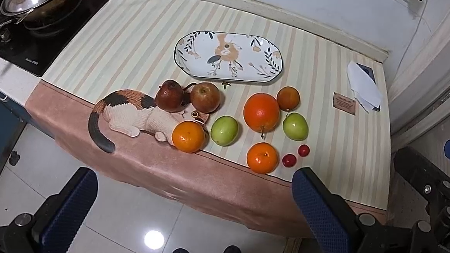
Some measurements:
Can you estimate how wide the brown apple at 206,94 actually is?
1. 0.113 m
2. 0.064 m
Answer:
2
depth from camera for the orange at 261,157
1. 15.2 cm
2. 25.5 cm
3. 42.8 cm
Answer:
3
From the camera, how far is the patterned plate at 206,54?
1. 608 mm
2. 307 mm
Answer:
1
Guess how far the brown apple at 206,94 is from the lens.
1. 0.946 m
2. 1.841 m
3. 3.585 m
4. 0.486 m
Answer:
4
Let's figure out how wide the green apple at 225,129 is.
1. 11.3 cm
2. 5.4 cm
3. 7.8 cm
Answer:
2
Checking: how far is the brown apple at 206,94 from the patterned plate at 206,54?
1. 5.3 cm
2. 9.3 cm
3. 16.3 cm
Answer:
3
